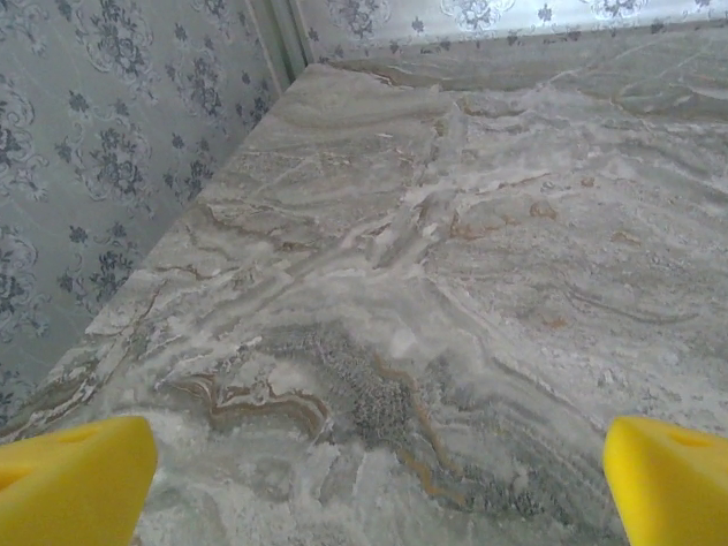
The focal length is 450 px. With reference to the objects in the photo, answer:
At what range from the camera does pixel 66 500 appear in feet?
0.23

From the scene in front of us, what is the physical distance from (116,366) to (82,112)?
176 mm

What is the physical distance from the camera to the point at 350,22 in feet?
1.48

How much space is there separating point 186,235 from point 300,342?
133mm

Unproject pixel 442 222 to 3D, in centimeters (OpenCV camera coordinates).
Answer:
(4.4, -2.8, 25.2)

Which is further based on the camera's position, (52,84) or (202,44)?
(202,44)

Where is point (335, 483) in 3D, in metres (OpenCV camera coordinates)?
(-0.010, 0.078, 0.167)

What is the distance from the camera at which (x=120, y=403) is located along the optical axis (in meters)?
0.21

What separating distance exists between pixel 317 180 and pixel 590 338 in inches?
7.86

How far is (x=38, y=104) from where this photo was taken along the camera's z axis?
0.27 metres

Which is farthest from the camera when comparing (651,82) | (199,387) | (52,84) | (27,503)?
(651,82)

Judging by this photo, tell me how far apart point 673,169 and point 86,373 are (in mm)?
329

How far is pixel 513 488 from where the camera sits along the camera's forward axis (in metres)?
0.15

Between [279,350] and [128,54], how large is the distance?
255mm

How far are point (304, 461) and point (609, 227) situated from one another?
181mm

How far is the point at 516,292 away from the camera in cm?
20.8

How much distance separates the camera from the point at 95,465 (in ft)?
0.25

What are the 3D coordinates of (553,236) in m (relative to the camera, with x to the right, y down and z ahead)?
(0.096, -0.018, 0.227)

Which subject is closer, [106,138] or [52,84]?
[52,84]

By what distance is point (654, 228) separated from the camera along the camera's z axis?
216mm

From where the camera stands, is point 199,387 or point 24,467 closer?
point 24,467

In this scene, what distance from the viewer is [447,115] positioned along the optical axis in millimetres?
333

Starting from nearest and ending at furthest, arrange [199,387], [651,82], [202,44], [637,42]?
[199,387], [651,82], [637,42], [202,44]
